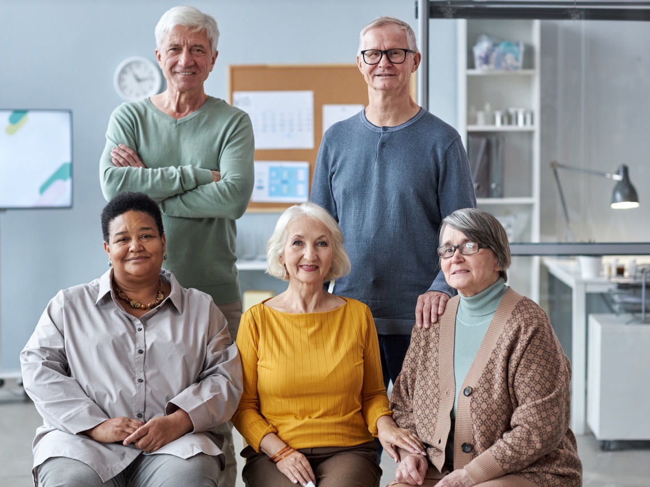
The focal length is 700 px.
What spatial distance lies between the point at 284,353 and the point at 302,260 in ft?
0.82

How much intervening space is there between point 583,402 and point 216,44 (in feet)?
7.56

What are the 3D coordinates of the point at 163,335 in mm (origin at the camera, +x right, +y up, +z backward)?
(-425, -242, -1819)

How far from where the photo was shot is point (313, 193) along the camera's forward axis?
2.11 m

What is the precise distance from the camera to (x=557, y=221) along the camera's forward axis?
313 centimetres

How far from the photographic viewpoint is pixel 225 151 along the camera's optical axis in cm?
211

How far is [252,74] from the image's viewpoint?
15.5 feet

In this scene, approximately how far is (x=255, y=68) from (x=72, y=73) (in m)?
1.25

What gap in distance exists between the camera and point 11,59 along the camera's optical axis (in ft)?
15.3

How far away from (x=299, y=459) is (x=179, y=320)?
481 millimetres

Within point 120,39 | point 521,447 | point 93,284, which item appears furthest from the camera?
point 120,39

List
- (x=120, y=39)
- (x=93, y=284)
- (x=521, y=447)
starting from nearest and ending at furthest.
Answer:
(x=521, y=447), (x=93, y=284), (x=120, y=39)

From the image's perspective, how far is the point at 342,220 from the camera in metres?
2.04

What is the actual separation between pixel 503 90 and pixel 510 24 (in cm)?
42

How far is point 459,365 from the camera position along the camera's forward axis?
1.72 metres

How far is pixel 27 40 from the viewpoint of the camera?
467 centimetres

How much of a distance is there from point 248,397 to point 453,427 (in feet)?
1.80

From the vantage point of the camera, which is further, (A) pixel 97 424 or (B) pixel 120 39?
(B) pixel 120 39

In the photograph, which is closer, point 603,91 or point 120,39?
point 603,91

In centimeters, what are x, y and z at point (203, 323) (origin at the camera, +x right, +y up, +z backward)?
(-33, -22, -187)

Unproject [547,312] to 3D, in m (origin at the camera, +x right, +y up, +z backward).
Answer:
(1.01, -0.31, -3.18)

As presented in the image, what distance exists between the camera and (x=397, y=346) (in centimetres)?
204

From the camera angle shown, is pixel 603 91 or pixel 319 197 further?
pixel 603 91
